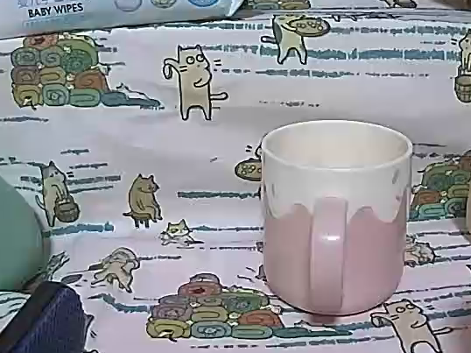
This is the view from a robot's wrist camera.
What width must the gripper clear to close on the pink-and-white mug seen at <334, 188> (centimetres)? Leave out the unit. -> 7.5
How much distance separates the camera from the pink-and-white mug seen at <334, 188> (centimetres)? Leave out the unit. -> 25.9
